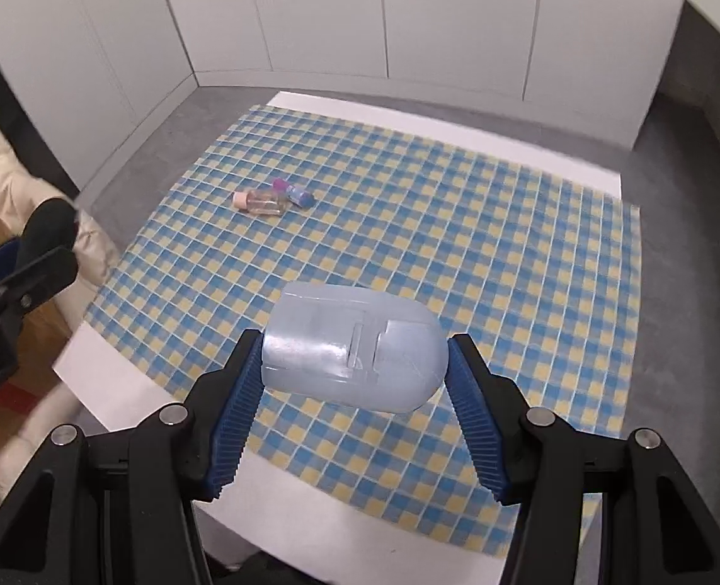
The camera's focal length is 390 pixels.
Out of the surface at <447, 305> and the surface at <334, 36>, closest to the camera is the surface at <447, 305>.
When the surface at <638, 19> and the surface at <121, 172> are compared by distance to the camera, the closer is the surface at <638, 19>.
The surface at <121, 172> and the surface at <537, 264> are 59 inches apart.
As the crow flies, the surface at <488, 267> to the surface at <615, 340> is 6 inches.
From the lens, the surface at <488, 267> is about 15 inches away.
